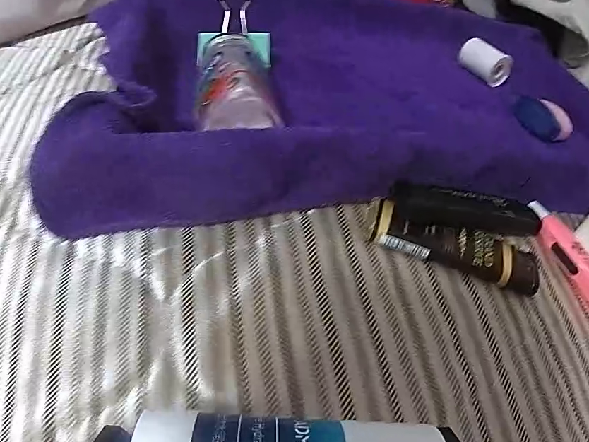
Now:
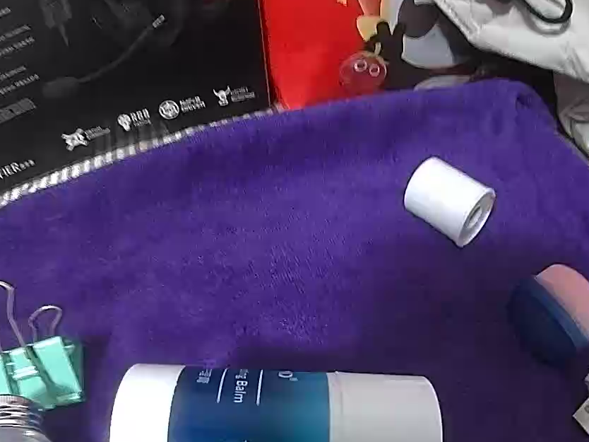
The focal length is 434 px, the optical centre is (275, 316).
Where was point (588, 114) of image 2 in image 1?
[577, 60]
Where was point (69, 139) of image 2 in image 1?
out of view
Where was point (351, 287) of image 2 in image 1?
[426, 78]
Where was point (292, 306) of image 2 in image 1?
[394, 74]
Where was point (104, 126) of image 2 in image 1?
out of view
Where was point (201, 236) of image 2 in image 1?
[337, 38]
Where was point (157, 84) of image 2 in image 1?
out of view
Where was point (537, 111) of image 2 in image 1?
[543, 46]
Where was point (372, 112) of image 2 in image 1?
[445, 14]
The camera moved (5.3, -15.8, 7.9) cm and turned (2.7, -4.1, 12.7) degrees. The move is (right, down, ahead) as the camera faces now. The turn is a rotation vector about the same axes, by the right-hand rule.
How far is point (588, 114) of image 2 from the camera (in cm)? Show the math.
Match in image 1: (577, 60)
Lens distortion: too large to triangulate
Estimated depth: about 19.1 cm
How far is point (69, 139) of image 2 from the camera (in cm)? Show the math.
Match in image 1: out of view, so can't triangulate
Estimated depth: about 23.2 cm
